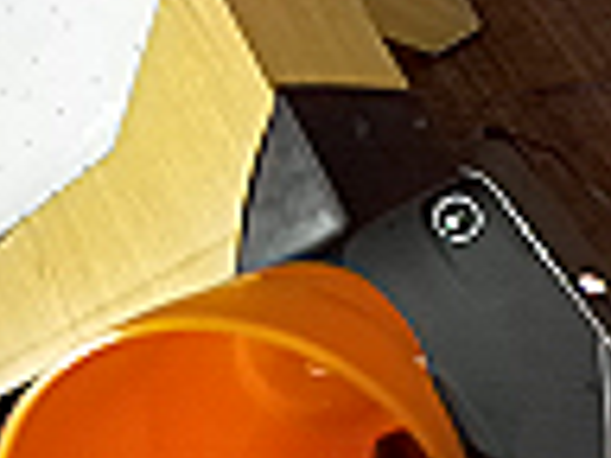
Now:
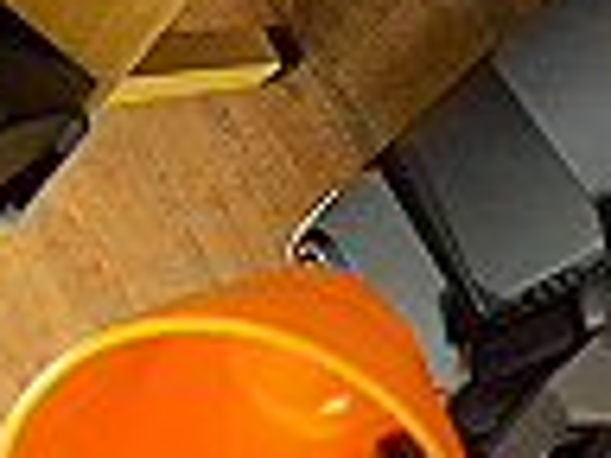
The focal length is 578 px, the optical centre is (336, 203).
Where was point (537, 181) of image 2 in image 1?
hidden
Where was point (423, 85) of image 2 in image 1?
hidden
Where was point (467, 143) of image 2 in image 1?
hidden
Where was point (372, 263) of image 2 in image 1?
hidden
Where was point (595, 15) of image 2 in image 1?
[411, 248]
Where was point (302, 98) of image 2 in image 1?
hidden
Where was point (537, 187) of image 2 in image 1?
hidden
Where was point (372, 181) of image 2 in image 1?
hidden
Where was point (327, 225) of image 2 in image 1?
hidden
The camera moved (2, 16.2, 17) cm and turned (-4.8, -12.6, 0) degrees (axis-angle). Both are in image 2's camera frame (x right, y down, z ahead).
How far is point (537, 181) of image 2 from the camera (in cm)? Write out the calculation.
Match in image 1: hidden, so can't triangulate
Depth: about 59.8 cm
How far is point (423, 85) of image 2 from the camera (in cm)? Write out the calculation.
Match in image 1: hidden, so can't triangulate
Depth: about 92.8 cm
